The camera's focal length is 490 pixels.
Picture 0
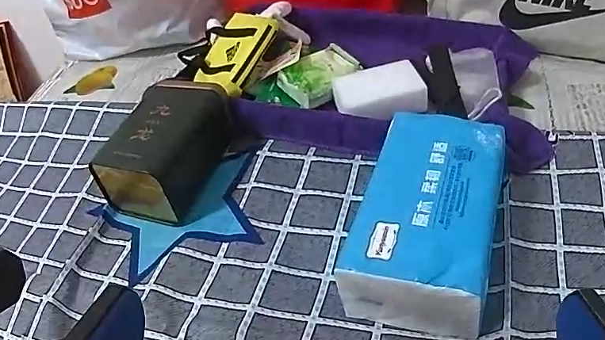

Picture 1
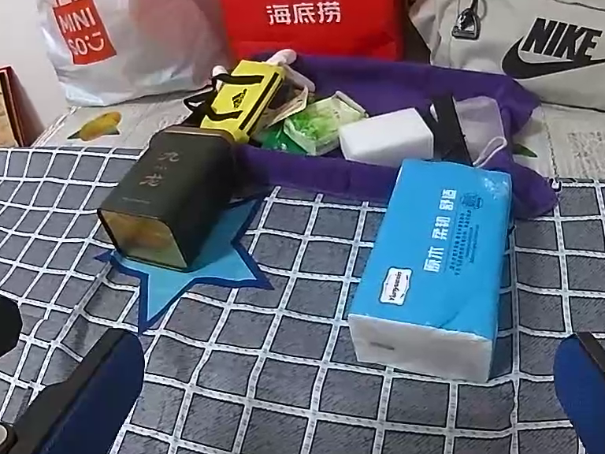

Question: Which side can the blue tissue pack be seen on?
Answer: right

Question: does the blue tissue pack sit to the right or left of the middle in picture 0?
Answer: right

